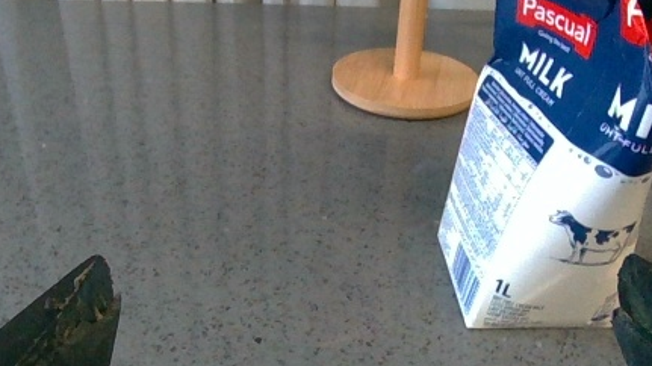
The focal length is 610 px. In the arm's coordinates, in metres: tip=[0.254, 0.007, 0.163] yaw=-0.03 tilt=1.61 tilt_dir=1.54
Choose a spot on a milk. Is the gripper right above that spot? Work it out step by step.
Milk: at (572, 106)
Spot straight below the gripper: below the picture
Gap right in the picture ≈ 0.097 m
Gap up in the picture ≈ 0.131 m
Picture right, in the arm's axes = (cos(yaw), sin(yaw)) = (cos(-0.03), sin(-0.03)) = (1.000, -0.030)
Picture up, in the arm's axes = (-sin(yaw), cos(yaw)) = (0.030, 1.000)
Move = gap right * picture right + gap up * picture up = 0.097 * (1.000, -0.030) + 0.131 * (0.030, 1.000) = (0.101, 0.128) m
Goal = tip + move = (0.254, 0.007) + (0.101, 0.128) = (0.355, 0.135) m
Distance to move = sqrt(0.101^2 + 0.128^2) = 0.163 m
Lined up (within 0.02 m)? 0.163 >= 0.02, so no
